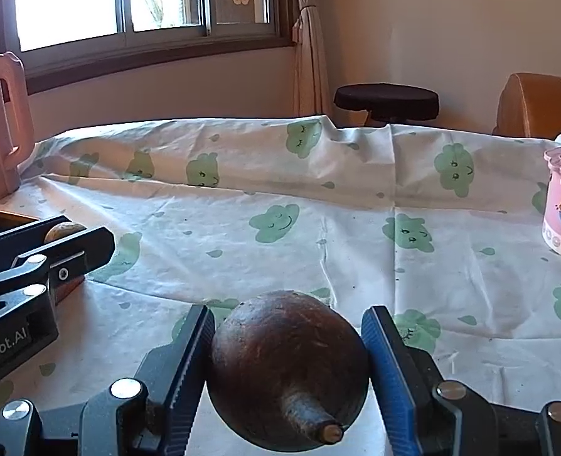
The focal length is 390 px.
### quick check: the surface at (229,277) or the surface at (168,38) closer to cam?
the surface at (229,277)

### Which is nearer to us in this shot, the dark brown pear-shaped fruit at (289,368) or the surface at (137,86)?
the dark brown pear-shaped fruit at (289,368)

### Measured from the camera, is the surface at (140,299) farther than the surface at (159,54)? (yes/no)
no

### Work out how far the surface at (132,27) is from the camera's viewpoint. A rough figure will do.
roughly 136 cm

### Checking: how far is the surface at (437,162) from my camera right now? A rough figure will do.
roughly 38 cm

